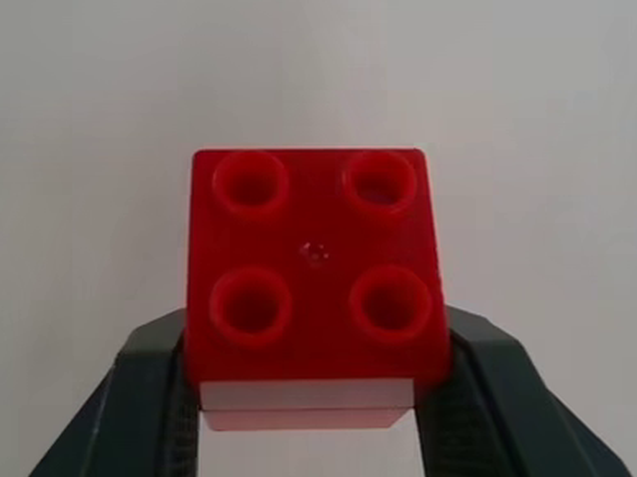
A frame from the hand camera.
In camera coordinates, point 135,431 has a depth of six centimetres.
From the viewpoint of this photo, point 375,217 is eight centimetres away.
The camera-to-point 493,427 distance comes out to seven centimetres.
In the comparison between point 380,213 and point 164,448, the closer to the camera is point 164,448.
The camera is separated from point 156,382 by seven centimetres.
